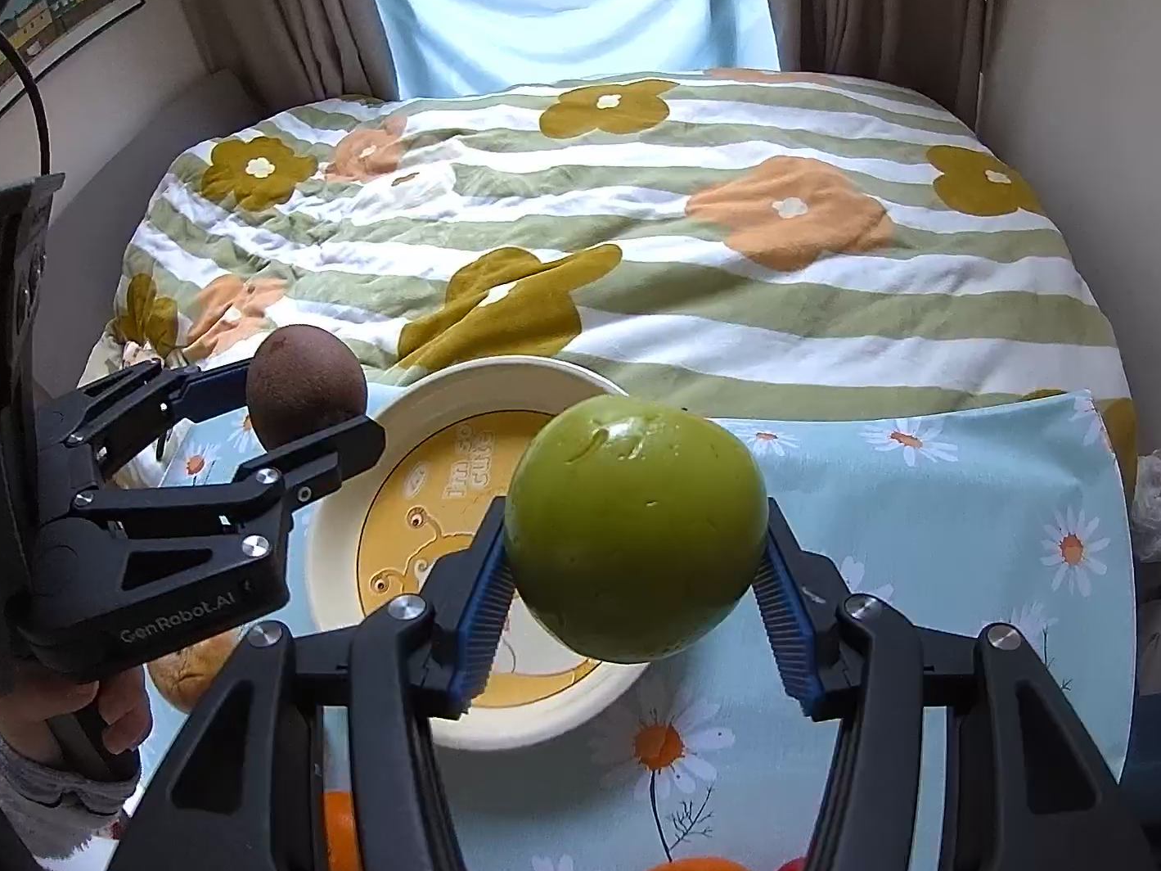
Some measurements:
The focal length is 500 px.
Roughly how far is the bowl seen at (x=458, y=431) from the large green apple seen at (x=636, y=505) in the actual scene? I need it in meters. Roughly 0.219 m.
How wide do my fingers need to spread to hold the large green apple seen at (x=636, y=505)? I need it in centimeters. Roughly 5.1 cm.
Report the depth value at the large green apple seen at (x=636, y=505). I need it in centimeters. Roughly 8.4 cm.
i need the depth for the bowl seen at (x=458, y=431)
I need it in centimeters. Roughly 27.8 cm.
